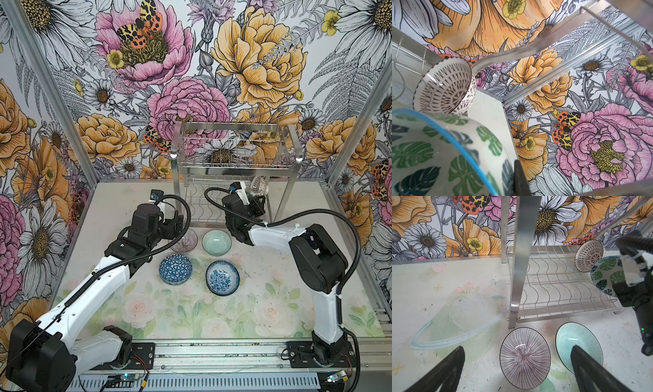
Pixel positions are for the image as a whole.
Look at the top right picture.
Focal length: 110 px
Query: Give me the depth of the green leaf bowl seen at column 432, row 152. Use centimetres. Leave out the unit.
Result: 10.1
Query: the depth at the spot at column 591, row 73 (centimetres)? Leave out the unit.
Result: 51.5
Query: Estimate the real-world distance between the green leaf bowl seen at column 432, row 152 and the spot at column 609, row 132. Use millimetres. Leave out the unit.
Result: 531
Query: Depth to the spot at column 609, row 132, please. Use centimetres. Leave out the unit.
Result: 43.5
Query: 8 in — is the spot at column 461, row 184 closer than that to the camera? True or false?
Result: True
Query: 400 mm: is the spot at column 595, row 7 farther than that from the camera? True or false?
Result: False
